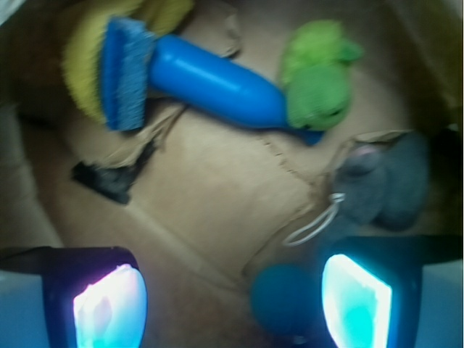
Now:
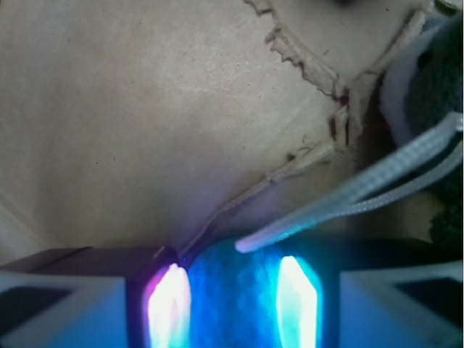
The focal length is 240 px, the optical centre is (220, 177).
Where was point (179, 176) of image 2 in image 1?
[249, 218]
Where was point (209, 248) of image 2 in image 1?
[263, 248]
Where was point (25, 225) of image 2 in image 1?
[182, 242]
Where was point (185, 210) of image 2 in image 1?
[252, 232]
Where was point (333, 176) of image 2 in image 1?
[314, 215]
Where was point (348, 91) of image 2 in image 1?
[315, 180]
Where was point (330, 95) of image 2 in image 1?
[308, 182]
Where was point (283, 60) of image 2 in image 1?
[287, 171]
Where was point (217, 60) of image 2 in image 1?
[262, 173]
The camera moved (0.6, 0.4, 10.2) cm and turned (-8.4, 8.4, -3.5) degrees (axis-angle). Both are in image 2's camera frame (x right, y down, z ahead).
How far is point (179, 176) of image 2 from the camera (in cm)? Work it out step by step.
In image 1: (249, 218)
Lens distortion: small
With the camera's turn undone = (249, 218) rotated by (8.4, -8.4, 3.5) degrees = (212, 183)
Shift in x = 212 - 179 = 33 px
Pixels from centre = 212 - 220 = -8 px
Depth = (focal length · move right - pixels from centre · move ahead) / shift = (240 · 0.6 - (-8) · 10.2) / 33 = (144 - (-81.6)) / 33 = 225.6 / 33 = 6.8 cm
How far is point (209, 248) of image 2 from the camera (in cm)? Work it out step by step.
In image 1: (263, 248)
Lens distortion: small
With the camera's turn undone = (263, 248) rotated by (8.4, -8.4, 3.5) degrees = (223, 212)
Shift in y = 212 - 248 = -36 px
Pixels from centre = 212 - 177 = 35 px
Depth = (focal length · move down - pixels from centre · move ahead) / shift = (240 · 0.4 - 35 · 10.2) / (-36) = (96 - 357) / (-36) = -261 / (-36) = 7.2 cm
